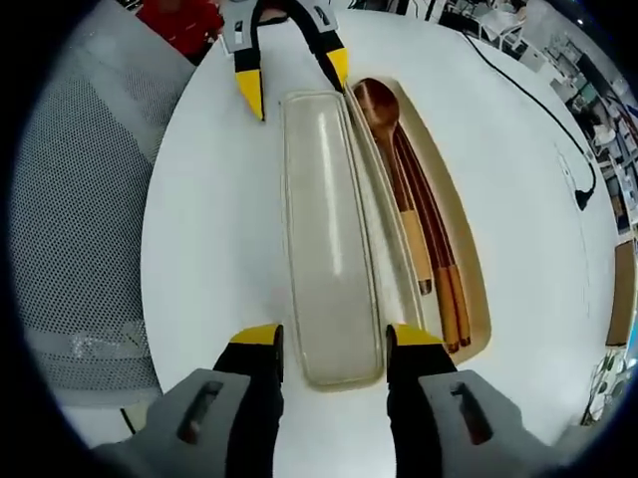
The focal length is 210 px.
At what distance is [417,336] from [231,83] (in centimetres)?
29.9

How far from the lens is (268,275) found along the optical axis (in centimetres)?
13.3

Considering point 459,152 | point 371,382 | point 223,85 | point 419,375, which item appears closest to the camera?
point 419,375

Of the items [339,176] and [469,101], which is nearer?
[339,176]

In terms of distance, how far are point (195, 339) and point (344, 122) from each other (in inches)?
8.00

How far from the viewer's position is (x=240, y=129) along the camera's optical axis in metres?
0.16

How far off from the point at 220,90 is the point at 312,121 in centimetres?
14.5

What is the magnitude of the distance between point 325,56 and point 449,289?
0.714 ft

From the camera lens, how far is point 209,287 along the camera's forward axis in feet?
0.42

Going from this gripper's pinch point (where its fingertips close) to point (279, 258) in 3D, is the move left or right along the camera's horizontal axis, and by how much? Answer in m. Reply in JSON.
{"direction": "left", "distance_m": 0.044}

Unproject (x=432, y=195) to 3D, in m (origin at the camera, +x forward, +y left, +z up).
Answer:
(0.134, -0.072, 0.027)

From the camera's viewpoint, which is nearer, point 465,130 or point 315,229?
point 315,229

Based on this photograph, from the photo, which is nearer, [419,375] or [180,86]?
[419,375]

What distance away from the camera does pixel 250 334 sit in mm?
90

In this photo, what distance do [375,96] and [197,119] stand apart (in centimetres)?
18.3

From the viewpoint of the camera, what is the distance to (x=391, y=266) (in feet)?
0.43

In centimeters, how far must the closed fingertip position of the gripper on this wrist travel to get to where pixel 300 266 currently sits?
4.6

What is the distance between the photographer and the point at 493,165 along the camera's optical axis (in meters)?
0.16

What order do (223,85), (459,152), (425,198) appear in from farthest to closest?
(223,85)
(459,152)
(425,198)

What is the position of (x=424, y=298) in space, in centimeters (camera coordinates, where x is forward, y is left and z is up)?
(11.8, -5.9, -4.0)

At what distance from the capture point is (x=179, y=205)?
145 millimetres

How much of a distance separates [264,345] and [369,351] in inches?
2.58

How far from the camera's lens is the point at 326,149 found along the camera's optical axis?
0.15 m

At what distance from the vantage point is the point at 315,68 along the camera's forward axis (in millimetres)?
191

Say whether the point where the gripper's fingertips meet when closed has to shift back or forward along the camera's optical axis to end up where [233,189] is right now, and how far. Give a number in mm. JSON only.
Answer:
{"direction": "forward", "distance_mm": 21}

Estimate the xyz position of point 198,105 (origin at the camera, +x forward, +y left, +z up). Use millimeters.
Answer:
(178, 153, 151)

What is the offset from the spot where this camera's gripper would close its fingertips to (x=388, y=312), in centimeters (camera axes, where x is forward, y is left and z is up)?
(-0.4, -2.6, 0.6)
